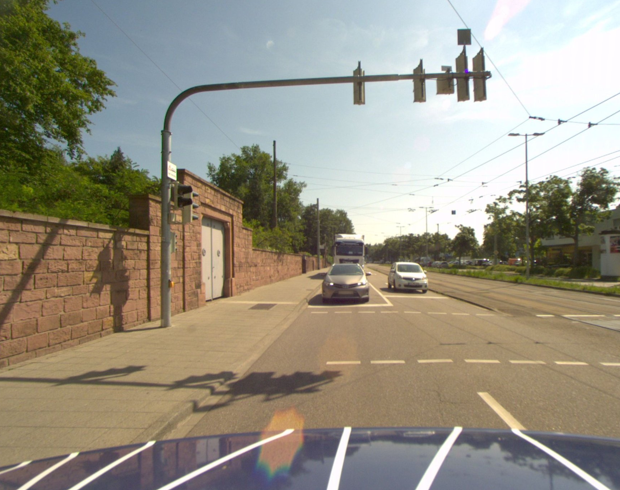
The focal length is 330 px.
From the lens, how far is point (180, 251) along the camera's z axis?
9320mm

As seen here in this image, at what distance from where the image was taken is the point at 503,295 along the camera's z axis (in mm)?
14305

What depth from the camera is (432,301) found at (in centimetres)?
1289

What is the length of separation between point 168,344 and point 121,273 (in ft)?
6.05

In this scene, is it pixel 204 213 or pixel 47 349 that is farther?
pixel 204 213

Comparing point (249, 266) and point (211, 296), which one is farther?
point (249, 266)

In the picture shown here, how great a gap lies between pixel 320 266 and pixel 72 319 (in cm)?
4215

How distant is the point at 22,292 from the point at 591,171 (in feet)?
131

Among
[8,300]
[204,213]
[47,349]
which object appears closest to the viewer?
[8,300]

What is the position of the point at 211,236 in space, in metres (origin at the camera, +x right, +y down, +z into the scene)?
(-3.36, -0.28, 12.01)

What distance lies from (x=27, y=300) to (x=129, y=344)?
1.85m

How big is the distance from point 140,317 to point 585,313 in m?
12.5

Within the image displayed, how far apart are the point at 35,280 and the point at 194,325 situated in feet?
11.9

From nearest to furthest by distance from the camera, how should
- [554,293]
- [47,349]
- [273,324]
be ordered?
[47,349] < [273,324] < [554,293]

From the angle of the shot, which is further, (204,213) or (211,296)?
(211,296)

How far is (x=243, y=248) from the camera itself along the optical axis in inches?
569

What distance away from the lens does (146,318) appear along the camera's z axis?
6808 millimetres

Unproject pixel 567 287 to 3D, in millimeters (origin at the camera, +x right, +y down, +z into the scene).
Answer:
(13690, 2256, 15706)

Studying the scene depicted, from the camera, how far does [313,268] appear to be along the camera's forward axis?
4360 centimetres

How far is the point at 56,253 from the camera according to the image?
5771mm

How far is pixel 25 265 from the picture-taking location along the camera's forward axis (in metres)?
5.25

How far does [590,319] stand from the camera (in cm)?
824

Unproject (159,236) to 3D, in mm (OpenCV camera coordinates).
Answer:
(-3633, -183, 8604)
